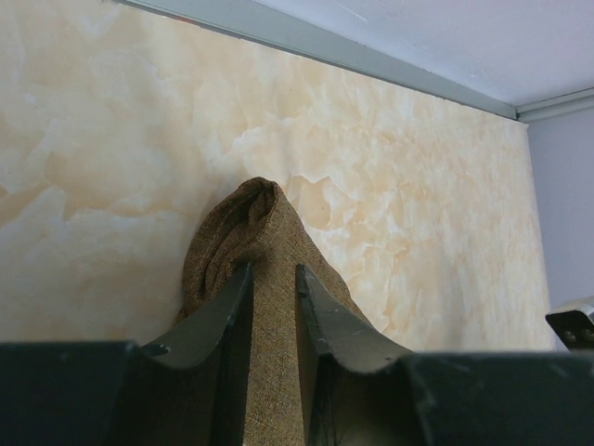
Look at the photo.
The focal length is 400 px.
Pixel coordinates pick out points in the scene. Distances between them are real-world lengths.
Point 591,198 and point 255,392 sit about 77.4 cm from each other.
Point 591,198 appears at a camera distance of 71.1 cm.
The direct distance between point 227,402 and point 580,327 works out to 33.1 cm.
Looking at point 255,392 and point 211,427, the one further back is point 255,392.
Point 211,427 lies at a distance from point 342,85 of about 22.3 cm.
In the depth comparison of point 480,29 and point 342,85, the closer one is point 342,85.
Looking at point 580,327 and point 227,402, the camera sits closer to point 227,402.
